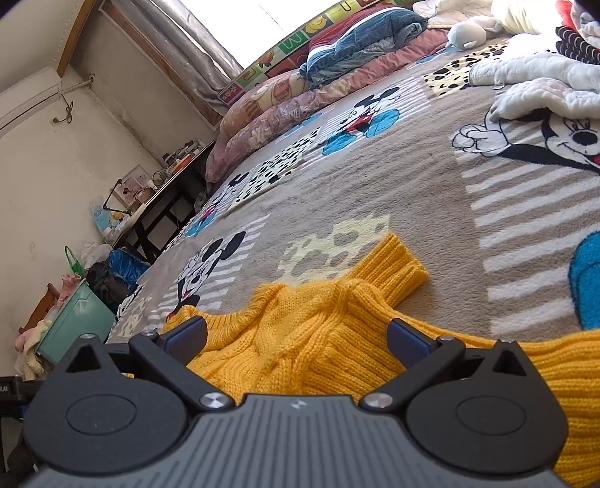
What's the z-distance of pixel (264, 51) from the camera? 1.33 meters
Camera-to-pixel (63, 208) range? 1.46 meters
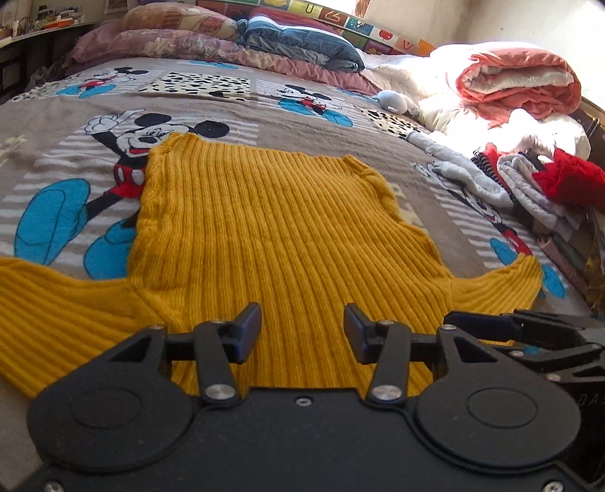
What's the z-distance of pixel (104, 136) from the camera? 0.30 meters
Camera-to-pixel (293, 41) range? 0.98 meters
